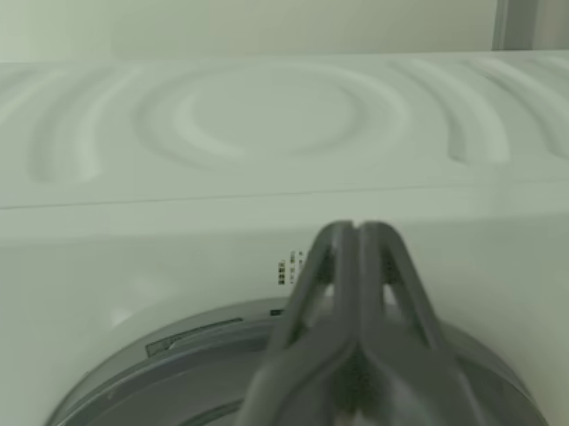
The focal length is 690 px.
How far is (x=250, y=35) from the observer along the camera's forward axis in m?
1.098

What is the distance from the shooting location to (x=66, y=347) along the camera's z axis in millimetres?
472

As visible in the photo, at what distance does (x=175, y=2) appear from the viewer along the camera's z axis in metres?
1.077

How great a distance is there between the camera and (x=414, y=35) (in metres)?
1.114

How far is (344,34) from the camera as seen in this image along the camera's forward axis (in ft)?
3.629

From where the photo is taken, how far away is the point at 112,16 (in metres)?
1.080

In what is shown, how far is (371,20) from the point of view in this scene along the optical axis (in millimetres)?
1104

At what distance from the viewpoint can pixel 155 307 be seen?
451 millimetres
